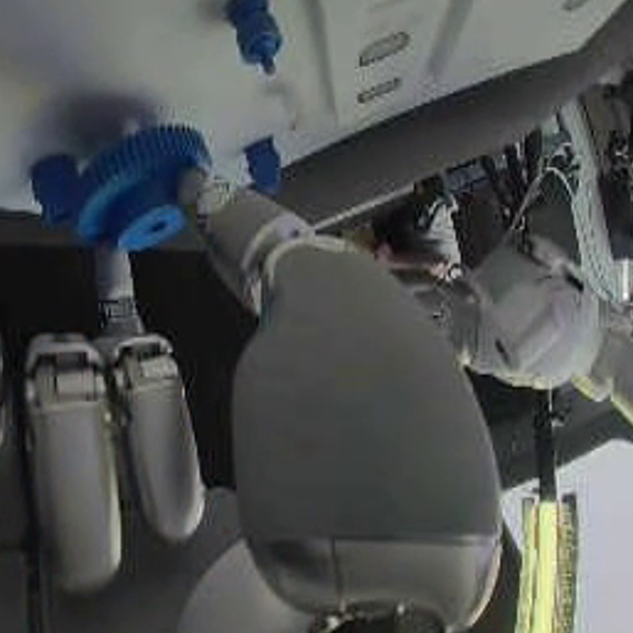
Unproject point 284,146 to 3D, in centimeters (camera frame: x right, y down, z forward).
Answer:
(-1.8, -9.2, 21.4)

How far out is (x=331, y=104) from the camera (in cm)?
18.0

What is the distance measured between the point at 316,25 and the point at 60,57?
8.9 centimetres

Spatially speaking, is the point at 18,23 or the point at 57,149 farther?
the point at 57,149

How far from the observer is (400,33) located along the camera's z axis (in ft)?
0.405

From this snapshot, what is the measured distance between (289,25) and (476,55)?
0.428 feet

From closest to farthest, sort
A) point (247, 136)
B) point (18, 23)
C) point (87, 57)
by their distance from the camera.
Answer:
point (18, 23), point (87, 57), point (247, 136)

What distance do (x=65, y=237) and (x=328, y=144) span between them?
198mm

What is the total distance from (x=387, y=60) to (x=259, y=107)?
0.215 feet

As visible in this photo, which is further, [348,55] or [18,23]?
[348,55]

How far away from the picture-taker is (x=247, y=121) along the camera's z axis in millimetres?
161

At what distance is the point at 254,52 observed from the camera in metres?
0.088

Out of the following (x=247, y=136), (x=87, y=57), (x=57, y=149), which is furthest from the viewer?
(x=247, y=136)

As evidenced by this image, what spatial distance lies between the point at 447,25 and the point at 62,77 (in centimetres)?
16.6

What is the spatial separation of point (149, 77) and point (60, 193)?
5.4 centimetres

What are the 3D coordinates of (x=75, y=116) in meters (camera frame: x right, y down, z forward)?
(-0.084, -0.061, 0.090)

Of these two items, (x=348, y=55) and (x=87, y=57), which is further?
(x=348, y=55)

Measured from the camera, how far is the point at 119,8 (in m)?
0.063

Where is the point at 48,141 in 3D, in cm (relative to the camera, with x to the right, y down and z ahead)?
(-10.0, -5.6, 9.1)

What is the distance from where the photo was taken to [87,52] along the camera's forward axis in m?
0.069

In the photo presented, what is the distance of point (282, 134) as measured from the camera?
194 mm

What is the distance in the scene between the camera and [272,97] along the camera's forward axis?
0.149 meters

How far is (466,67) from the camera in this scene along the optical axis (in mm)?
184
